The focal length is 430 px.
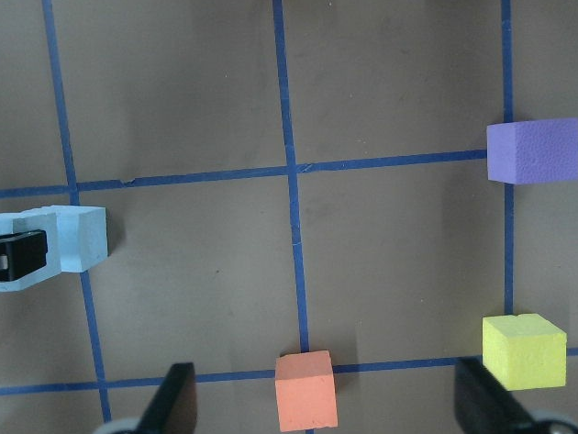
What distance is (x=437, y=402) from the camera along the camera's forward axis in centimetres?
50.3

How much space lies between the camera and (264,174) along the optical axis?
1.527 feet

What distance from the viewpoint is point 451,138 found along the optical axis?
0.456 meters

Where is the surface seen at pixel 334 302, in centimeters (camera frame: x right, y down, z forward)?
(5.2, 9.7, 48.6)

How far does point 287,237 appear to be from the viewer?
47.5 cm

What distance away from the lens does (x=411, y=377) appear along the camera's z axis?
19.63 inches

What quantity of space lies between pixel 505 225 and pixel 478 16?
0.222 m

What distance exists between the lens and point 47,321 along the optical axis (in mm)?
495

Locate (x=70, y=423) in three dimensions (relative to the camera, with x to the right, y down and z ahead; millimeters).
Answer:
(-264, 250, 514)

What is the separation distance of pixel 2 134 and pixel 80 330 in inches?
9.25

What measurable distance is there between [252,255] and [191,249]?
6.9cm

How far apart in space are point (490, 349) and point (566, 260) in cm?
13.2

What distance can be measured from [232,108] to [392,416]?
400mm

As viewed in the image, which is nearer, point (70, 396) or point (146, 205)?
point (146, 205)

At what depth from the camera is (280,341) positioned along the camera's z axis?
1.623 ft

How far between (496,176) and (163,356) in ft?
1.377

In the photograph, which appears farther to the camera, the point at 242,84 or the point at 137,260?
the point at 137,260

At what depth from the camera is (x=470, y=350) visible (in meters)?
0.493

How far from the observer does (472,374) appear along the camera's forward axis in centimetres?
13.1

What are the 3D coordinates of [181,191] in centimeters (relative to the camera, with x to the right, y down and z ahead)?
(-11.8, -2.8, 47.0)
